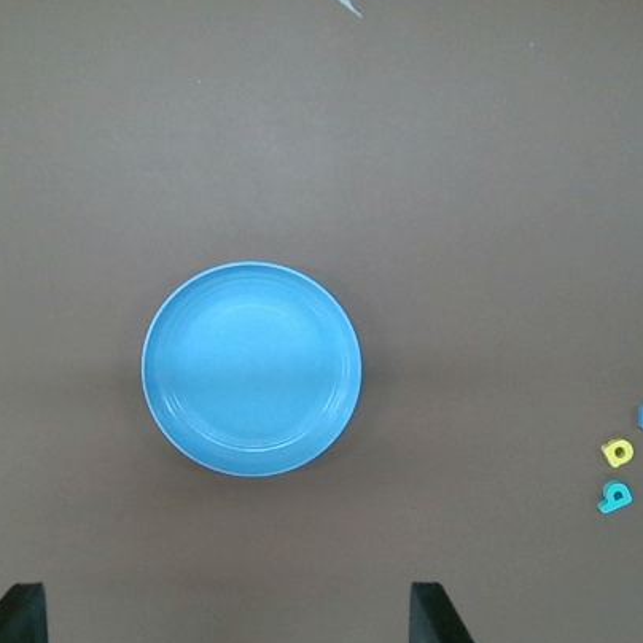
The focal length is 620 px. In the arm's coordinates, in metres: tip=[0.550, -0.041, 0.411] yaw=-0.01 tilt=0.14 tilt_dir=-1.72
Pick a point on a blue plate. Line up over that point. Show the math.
Blue plate: pixel (252, 370)
Spot straight below the gripper: (265, 331)
Offset right in the image ≈ -0.014 m
Offset up in the image ≈ -0.035 m
Image right, in the arm's axes = (cos(yaw), sin(yaw)) = (cos(-0.01), sin(-0.01)) = (1.000, -0.010)
Image up, in the arm's axes = (-sin(yaw), cos(yaw)) = (0.010, 1.000)
Move = offset right * image right + offset up * image up = -0.014 * (1.000, -0.010) + (-0.035) * (0.010, 1.000) = (-0.014, -0.035) m
Target = tip + move = (0.550, -0.041) + (-0.014, -0.035) = (0.536, -0.076) m
Distance to move = sqrt((-0.014)^2 + (-0.035)^2) = 0.038 m
Lined up already (within 0.02 m)? 0.038 >= 0.02, so no
